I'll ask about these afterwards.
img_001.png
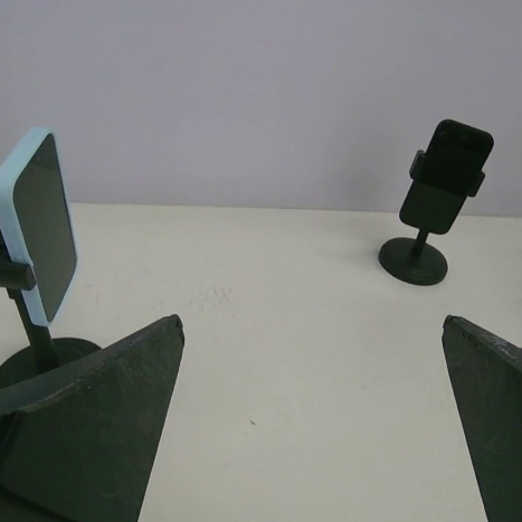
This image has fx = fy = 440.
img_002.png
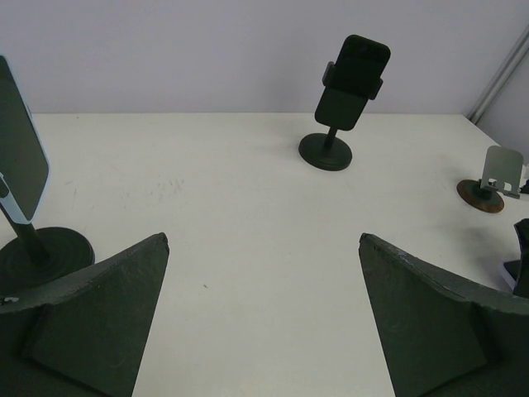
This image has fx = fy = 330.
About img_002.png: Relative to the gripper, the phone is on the right.
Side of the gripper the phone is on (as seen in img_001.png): left
